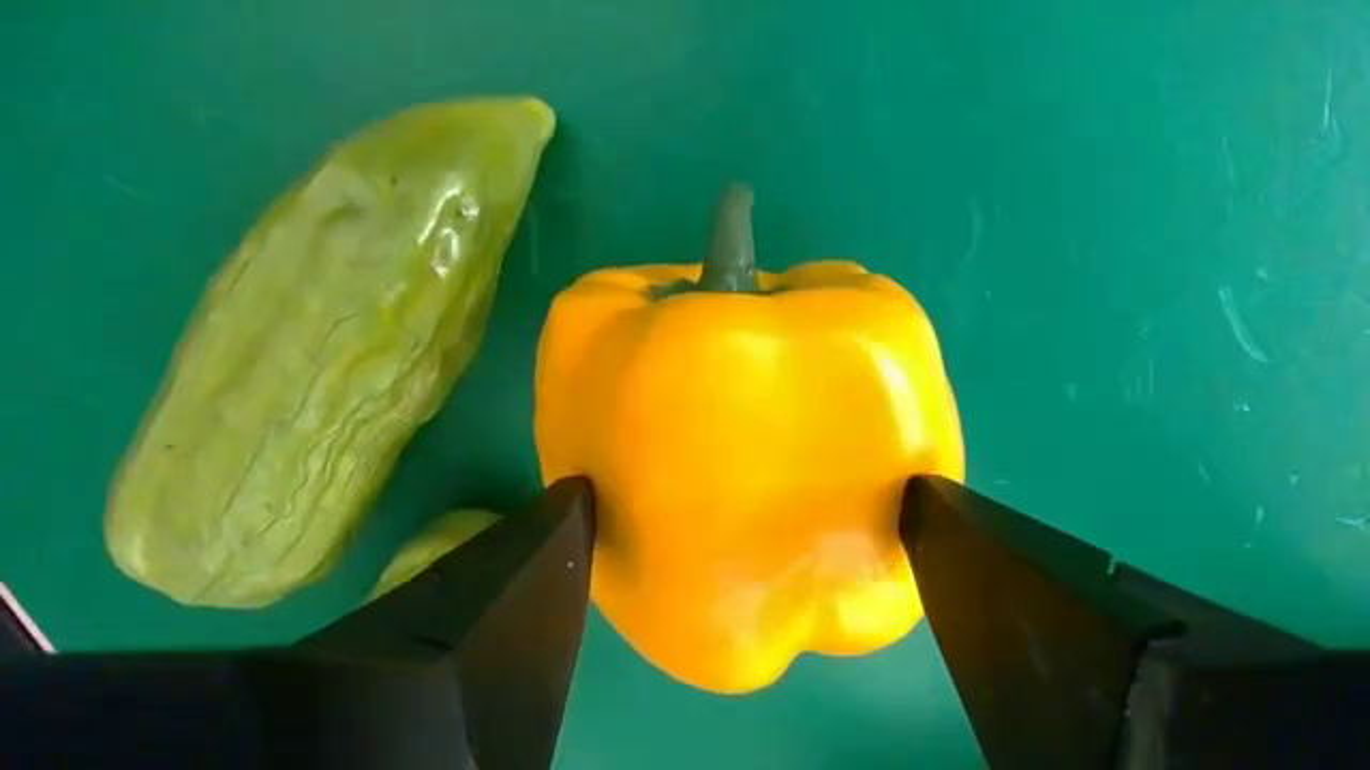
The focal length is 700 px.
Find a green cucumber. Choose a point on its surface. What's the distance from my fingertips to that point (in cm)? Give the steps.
Where the fingertips would meet: at (758, 506), depth ≈ 10.9 cm
Green cucumber: at (322, 351), depth ≈ 11.8 cm
Ahead = object depth − fingertip depth = 11.8 − 10.9 = 0.9 cm
Right of the fingertips ≈ -7.3 cm
Down from the fingertips ≈ -2.5 cm
Straight-line distance = √(ahead² + right² + down²) = √(0.9² + (-7.3)² + (-2.5)²) = 7.8 cm
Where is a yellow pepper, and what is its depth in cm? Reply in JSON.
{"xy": [737, 482], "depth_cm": 9.8}
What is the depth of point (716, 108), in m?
0.15
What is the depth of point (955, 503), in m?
0.09
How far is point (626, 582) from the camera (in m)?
0.11
